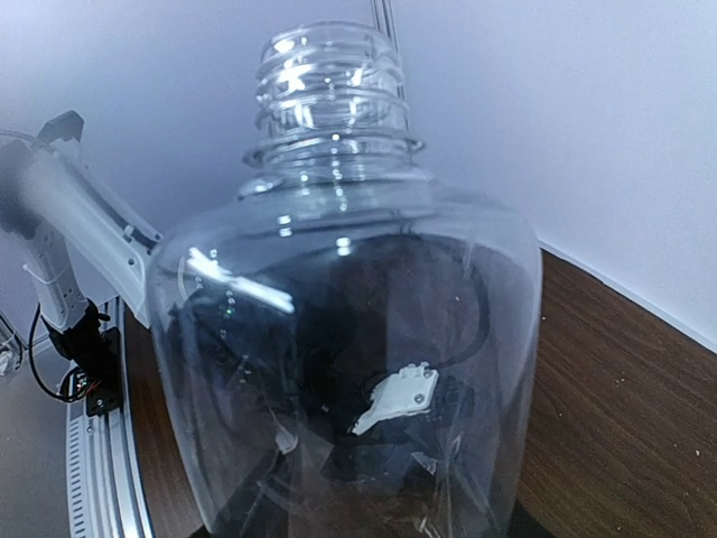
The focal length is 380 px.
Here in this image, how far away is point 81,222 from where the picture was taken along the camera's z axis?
24.5 centimetres

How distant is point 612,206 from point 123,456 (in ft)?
2.528

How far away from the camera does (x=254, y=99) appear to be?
26.41 inches

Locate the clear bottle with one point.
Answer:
(337, 371)

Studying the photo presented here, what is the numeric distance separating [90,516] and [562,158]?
2.747 ft

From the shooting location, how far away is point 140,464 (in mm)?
383

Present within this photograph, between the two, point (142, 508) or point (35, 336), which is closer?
point (142, 508)

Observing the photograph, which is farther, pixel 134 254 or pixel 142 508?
pixel 142 508

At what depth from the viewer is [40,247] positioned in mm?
325

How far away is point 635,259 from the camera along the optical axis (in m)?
0.471

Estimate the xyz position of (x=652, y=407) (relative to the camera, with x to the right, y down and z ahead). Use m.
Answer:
(0.339, 0.165, 0.337)

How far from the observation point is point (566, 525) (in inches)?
10.56

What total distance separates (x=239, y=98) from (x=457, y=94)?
41.8cm

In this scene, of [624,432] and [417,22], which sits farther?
[417,22]

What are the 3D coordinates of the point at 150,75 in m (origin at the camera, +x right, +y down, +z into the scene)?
(-0.378, -0.339, 0.542)

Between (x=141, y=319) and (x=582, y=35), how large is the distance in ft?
2.029

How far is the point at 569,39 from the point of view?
0.417m

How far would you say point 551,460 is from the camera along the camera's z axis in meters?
0.328
